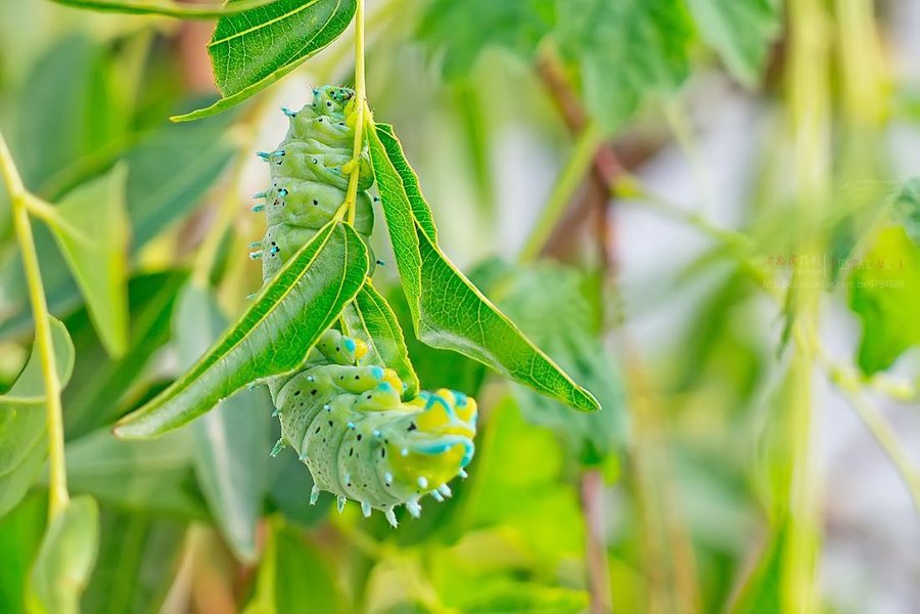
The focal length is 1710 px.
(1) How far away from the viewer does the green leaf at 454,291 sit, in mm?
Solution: Estimated at 302 mm.
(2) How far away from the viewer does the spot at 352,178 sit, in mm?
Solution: Estimated at 315 mm.
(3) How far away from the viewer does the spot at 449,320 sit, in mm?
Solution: Estimated at 303 mm.
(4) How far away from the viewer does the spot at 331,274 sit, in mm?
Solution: Estimated at 299 mm.
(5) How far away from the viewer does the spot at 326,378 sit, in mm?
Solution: Estimated at 313 mm.
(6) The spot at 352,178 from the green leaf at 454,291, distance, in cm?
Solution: Around 3.1 cm, point to point.
